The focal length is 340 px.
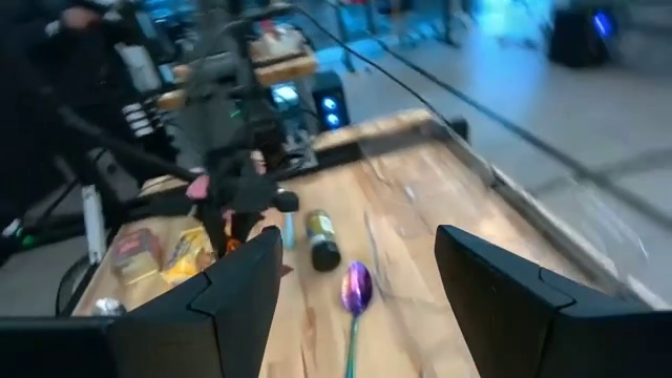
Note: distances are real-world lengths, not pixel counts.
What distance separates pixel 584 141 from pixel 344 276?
7.461 feet

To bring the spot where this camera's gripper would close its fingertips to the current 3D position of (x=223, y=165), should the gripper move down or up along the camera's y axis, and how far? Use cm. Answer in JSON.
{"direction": "up", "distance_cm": 4.4}

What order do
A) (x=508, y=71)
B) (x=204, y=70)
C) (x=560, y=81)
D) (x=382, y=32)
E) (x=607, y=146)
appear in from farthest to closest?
1. (x=382, y=32)
2. (x=508, y=71)
3. (x=560, y=81)
4. (x=607, y=146)
5. (x=204, y=70)

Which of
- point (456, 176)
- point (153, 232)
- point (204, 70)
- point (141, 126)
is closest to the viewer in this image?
point (204, 70)

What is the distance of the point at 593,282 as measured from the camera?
1.332 feet

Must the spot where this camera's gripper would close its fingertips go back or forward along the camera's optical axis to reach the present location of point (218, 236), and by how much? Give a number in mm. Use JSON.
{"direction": "forward", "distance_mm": 326}

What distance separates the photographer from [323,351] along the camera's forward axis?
0.41m

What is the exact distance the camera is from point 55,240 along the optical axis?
740mm

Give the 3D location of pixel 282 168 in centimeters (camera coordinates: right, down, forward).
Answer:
(-11.5, -4.0, 76.8)

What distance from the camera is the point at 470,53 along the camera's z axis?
3928mm

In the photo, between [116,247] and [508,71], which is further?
[508,71]

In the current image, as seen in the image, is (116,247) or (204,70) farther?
(116,247)

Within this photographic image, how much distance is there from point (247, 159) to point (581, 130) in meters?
2.49

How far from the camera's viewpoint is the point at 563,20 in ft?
9.84

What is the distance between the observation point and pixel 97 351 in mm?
36

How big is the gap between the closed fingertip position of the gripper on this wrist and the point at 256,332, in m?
0.04

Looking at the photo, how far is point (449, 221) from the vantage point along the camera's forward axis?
54.7cm

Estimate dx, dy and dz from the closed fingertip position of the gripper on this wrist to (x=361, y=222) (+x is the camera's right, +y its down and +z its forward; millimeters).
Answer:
(36, 43, 479)

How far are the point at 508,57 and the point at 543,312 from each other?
4180 mm

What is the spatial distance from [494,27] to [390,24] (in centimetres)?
131.6

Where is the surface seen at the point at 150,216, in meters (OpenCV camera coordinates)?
(-0.400, 0.066, 0.742)

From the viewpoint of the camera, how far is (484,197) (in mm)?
575

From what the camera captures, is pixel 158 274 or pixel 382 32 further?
pixel 382 32

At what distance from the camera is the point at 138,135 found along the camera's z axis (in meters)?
1.78

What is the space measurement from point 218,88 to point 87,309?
1.412ft

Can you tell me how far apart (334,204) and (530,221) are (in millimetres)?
325

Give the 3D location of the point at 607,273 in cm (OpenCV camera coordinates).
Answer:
(32.1, 10.3, 39.9)
